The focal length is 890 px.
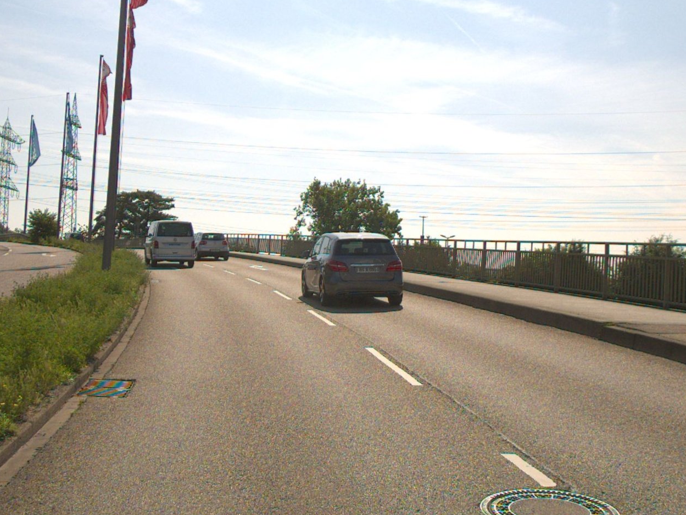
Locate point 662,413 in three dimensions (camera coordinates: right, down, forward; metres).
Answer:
(2.80, 1.30, 7.97)

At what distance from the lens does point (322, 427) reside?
731cm

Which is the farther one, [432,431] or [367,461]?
[432,431]

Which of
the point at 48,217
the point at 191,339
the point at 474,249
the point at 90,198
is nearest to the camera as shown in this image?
the point at 191,339

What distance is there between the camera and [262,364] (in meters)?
10.7

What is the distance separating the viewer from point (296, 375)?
32.9ft

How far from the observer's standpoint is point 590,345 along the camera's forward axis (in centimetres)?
1263

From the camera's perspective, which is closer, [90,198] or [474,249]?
[474,249]

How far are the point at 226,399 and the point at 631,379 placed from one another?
4.44m

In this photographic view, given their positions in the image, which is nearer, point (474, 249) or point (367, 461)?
point (367, 461)

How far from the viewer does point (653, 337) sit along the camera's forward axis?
1193cm

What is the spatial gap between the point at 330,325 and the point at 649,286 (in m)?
6.96

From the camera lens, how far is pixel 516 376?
9.99 meters

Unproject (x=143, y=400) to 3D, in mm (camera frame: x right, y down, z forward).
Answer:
(-1924, 1315, 8487)

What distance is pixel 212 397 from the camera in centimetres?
861

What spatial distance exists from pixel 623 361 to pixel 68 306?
849cm

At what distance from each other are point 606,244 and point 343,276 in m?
6.01

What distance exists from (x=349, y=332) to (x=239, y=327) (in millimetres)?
1984

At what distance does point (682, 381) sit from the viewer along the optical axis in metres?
9.60

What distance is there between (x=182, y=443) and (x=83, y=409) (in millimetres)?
1685

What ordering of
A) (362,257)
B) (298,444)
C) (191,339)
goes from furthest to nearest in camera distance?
(362,257) → (191,339) → (298,444)

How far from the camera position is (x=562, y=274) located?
22.2 m

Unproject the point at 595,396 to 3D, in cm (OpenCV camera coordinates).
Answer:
(245, 128, 881)
